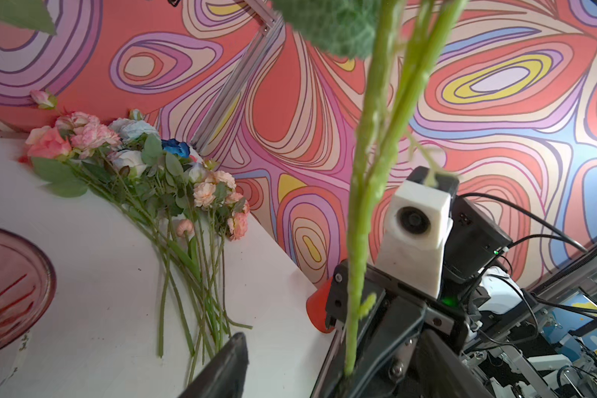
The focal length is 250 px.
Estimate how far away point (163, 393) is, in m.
0.36
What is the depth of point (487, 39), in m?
0.62
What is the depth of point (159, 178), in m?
0.58
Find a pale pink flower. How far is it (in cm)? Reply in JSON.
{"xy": [47, 146], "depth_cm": 43.9}
